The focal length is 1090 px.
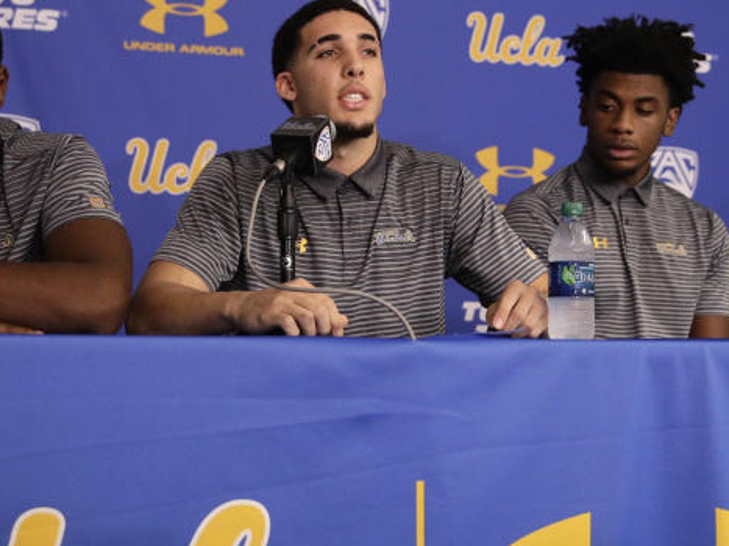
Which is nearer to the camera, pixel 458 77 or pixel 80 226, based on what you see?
pixel 80 226

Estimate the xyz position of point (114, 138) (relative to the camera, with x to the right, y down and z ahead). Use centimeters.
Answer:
(-67, -36, 294)

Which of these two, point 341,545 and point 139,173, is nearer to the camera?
point 341,545

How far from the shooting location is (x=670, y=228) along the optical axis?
257cm

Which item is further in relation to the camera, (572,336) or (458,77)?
(458,77)

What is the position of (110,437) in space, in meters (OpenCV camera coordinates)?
(-0.27, 0.17, 1.13)

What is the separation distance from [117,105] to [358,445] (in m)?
1.99

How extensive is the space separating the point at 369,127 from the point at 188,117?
3.35 ft

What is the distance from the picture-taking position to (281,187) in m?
1.53

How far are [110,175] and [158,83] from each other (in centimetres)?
28

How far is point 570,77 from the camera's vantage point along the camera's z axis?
323 centimetres

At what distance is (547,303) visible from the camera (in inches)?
70.6

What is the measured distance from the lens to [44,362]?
1129mm

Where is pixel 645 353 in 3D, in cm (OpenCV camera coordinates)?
(32, 9, 125)

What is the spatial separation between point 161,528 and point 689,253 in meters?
1.77

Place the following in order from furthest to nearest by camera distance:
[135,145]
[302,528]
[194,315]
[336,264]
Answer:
[135,145] → [336,264] → [194,315] → [302,528]

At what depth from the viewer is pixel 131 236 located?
298 cm

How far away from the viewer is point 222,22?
9.94ft

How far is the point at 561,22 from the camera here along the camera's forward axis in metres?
3.22

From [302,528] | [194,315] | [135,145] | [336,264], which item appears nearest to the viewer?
[302,528]

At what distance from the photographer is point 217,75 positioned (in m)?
3.02

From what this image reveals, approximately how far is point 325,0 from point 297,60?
0.13m

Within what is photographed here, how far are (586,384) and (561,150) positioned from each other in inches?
81.0
